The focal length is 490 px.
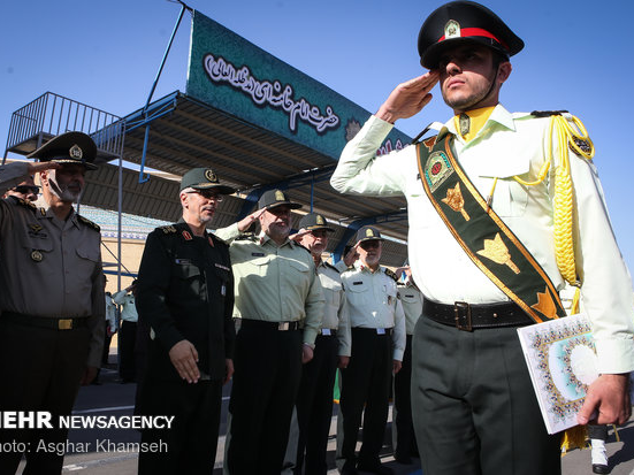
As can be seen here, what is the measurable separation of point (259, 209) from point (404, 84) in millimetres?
2266

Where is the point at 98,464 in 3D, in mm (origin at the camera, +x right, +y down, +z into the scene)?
(-1833, 1899, 4060)

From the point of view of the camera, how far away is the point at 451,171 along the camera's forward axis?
1808mm

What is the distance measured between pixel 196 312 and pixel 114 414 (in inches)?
168

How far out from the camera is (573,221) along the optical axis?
1.55 metres

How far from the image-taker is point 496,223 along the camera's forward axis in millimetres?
1648

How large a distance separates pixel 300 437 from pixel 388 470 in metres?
0.83

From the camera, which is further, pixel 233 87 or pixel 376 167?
pixel 233 87

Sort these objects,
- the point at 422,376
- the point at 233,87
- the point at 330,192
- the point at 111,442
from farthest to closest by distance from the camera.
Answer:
the point at 330,192 → the point at 233,87 → the point at 111,442 → the point at 422,376

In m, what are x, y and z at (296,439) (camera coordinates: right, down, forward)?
(-0.17, 1.67, 4.00)

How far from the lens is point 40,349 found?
8.66 feet

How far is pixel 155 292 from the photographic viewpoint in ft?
9.11

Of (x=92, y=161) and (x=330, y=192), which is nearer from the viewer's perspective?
(x=92, y=161)

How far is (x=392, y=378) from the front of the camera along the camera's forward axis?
18.4 feet

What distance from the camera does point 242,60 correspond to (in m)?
10.8

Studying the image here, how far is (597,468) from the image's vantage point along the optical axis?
436 cm

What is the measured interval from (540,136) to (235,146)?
36.8ft

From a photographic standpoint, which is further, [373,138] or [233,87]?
[233,87]

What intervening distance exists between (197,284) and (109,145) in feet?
31.3

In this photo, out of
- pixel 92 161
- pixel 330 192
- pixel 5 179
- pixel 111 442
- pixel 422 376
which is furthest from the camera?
pixel 330 192

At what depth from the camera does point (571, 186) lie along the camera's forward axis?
1543 millimetres

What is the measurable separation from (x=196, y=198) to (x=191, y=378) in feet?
3.97

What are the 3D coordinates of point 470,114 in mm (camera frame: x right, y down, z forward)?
(585, -471, 1859)
